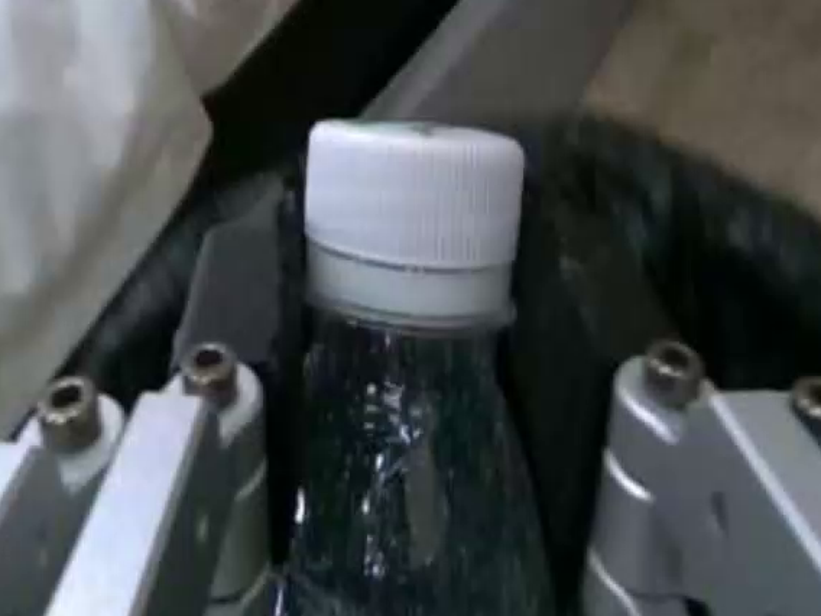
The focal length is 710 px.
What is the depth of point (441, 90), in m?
0.757
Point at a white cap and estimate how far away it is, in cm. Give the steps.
Location: (415, 204)
Edge pixels: (303, 214), (518, 233)
Size in the image = √((518 − 303)² + (233 − 214)²) = 216 px
Physical size ≈ 3.5 cm
Depth = focal length × physical size / size in the image = 710 × 3.5 / 216 = 11.5 cm
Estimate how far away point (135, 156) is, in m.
0.540
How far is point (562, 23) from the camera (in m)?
0.849
